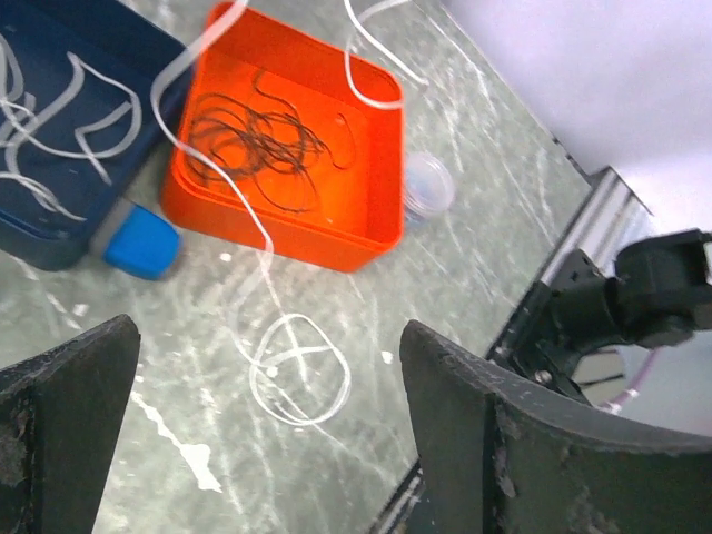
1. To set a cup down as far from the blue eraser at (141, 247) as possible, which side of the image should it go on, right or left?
Right
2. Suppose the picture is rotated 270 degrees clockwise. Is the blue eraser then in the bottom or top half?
Bottom
